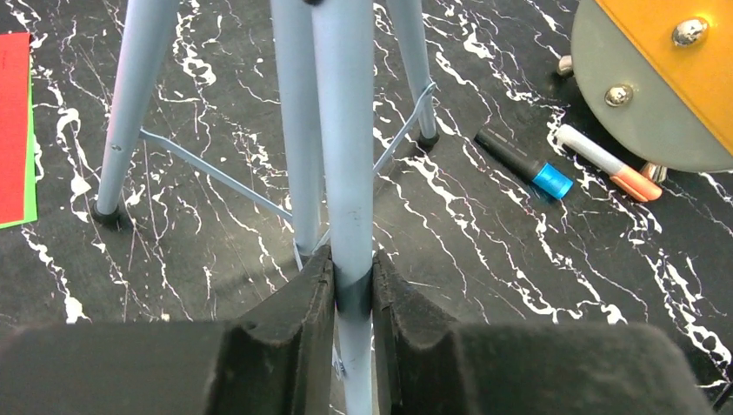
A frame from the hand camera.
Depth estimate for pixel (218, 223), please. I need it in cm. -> 32 centimetres or so.
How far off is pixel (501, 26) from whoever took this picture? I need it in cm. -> It's roughly 48 centimetres from the lens.
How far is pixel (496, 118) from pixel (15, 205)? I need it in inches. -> About 18 inches apart.
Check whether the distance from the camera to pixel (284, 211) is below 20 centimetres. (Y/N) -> N
